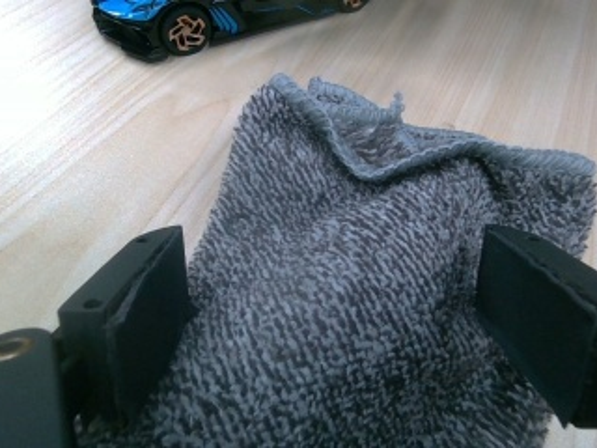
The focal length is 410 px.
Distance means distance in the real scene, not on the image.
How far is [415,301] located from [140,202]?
0.328ft

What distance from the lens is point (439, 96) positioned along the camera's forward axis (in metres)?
0.184

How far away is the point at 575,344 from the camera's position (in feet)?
0.211

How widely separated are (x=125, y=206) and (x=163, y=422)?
0.282ft

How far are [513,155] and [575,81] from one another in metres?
0.125

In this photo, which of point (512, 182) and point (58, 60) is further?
point (58, 60)

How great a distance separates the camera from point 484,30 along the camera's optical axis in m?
0.215

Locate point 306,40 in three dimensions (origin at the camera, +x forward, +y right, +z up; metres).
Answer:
(0.198, 0.004, 0.090)

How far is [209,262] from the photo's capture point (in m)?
0.104

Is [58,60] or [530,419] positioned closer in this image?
[530,419]

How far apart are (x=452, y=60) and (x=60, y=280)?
7.62 inches

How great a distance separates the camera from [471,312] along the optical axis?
0.311 feet

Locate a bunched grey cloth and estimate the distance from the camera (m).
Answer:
(383, 280), 0.088 m

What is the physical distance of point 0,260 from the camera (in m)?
0.126

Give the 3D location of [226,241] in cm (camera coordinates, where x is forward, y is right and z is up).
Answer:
(10.7, -1.9, -0.5)

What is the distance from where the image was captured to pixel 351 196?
0.115 m

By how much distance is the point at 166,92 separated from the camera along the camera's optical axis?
171 mm

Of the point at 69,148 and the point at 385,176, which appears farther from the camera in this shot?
the point at 69,148
